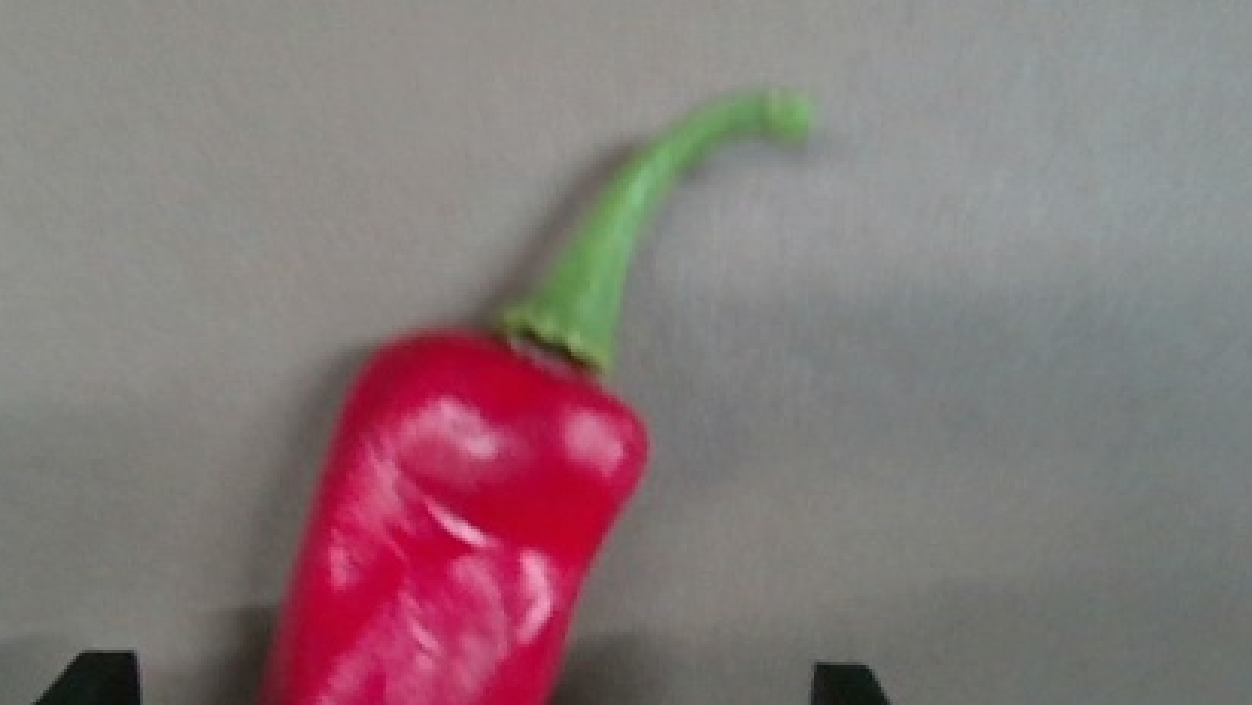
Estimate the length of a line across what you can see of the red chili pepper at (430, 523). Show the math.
Physical size ≈ 3.6 cm
Edges: (324, 480), (578, 583)
Size in the image = √((578 - 324)² + (583 - 480)²) = 274 px
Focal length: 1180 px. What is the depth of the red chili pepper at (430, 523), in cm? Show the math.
Depth = focal length · physical size / size in the image = 1180 · 3.6 / 274 = 15.5 cm
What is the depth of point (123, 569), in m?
0.167
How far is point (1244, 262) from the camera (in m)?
0.203
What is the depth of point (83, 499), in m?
0.167
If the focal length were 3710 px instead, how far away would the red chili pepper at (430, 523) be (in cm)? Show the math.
Depth = focal length · physical size / size in the image = 3710 · 3.6 / 274 = 48.7 cm
